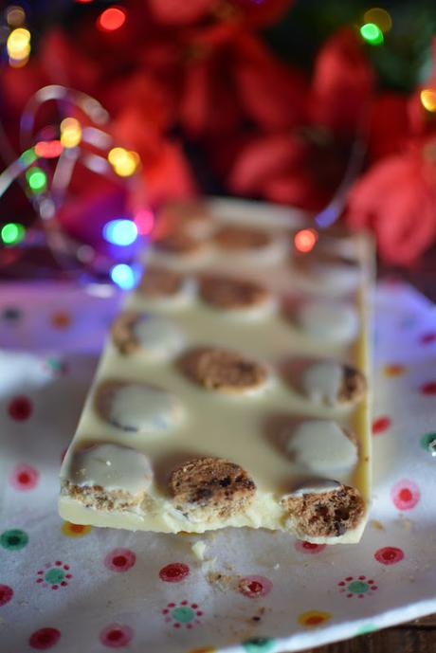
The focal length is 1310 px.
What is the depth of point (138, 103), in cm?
56.6
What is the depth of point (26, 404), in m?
0.447
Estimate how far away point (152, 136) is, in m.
0.560
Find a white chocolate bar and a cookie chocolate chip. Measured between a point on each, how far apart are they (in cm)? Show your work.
White chocolate bar: at (232, 385), depth ≈ 43.6 cm
Cookie chocolate chip: at (210, 488), depth ≈ 39.5 cm
Offset across the image ≈ 3.0 cm
Depth offset = 43.6 − 39.5 = 4.1 cm
Straight-line distance = √(offset across the image² + depth offset²) = √(3.0² + 4.1²) = 5.1 cm
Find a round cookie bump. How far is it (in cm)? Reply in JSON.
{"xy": [107, 477], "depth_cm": 39.6}
